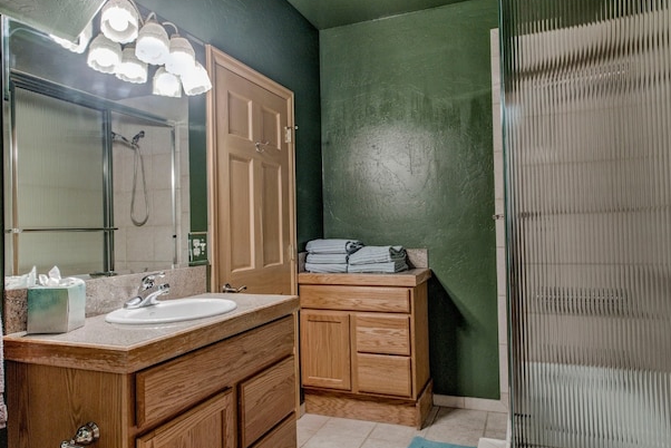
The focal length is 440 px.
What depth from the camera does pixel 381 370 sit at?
8.48 feet

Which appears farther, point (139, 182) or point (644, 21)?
point (139, 182)

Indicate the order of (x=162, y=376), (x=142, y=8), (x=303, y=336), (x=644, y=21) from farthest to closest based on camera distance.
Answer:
(x=303, y=336)
(x=142, y=8)
(x=162, y=376)
(x=644, y=21)

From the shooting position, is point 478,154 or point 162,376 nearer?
point 162,376

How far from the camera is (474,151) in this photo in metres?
2.87

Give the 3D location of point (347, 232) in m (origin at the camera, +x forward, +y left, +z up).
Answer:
(3.20, -0.08, -0.06)

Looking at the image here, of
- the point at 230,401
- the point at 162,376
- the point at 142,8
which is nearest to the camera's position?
the point at 162,376

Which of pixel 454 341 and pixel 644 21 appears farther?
pixel 454 341

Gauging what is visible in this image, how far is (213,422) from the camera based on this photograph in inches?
52.3

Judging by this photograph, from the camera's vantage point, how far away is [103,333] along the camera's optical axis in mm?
1176

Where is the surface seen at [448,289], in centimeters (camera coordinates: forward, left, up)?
(293, -75, -43)

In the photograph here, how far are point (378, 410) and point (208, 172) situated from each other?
1.69 m

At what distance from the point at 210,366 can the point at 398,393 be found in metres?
1.55

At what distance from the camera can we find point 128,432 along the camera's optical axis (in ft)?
3.44

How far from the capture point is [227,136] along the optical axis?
2.22 meters

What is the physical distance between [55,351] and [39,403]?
163mm

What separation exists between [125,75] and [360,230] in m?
1.87

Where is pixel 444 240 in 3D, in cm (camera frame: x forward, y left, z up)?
(294, -72, -11)

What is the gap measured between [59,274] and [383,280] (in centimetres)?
169

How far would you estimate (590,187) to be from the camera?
29.5 inches

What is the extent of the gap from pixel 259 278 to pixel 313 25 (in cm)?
192

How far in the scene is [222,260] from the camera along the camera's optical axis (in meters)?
2.14

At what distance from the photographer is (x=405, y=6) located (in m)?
2.95
